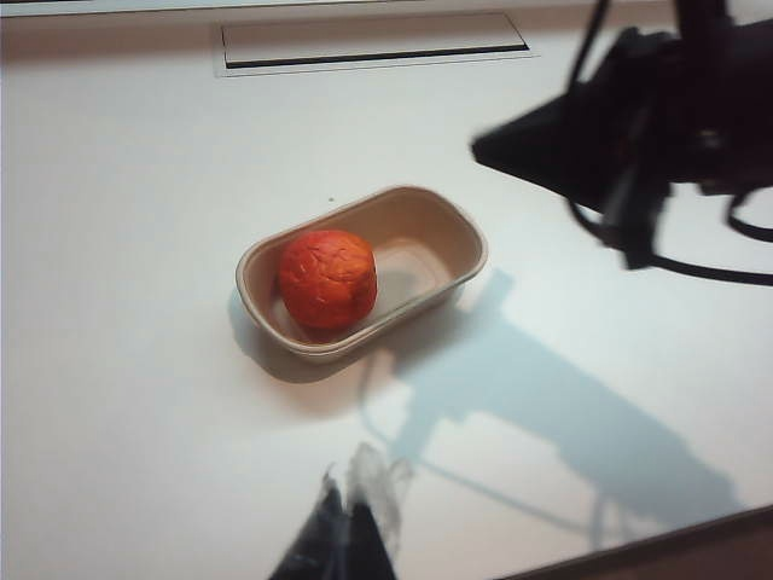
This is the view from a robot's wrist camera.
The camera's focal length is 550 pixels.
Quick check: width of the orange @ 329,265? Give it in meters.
about 0.068 meters
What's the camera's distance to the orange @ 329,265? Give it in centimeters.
about 37.7 centimeters
